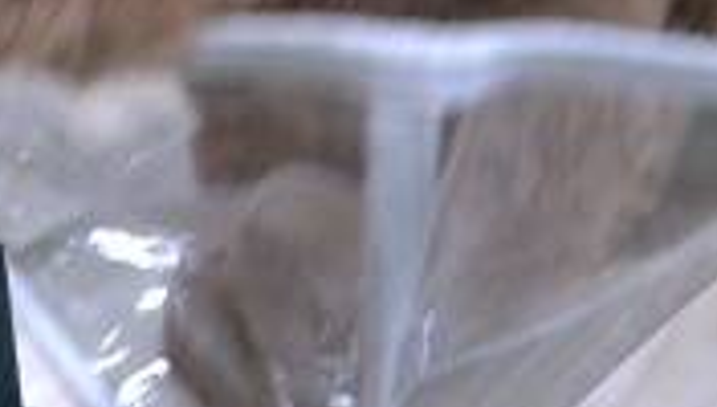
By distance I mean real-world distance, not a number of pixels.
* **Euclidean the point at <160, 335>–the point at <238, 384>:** 3.5cm.
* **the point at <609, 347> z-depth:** 34.1cm.
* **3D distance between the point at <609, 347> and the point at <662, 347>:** 2.1cm.
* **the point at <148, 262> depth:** 34.1cm.
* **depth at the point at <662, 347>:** 34.3cm.
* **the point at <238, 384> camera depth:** 31.7cm.
